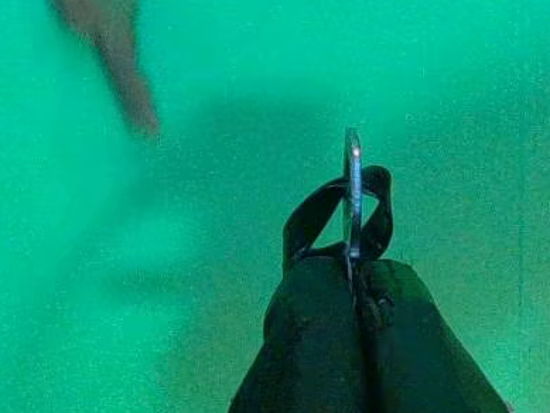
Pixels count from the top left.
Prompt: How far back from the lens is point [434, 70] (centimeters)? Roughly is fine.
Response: 19 centimeters

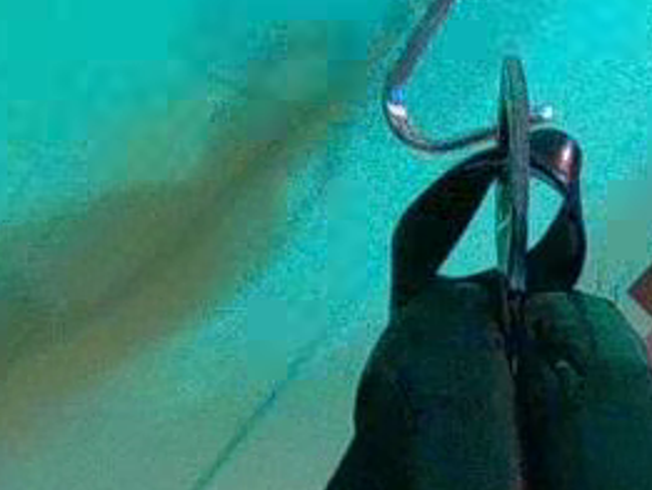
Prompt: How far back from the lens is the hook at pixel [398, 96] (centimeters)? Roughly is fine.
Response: 11 centimeters

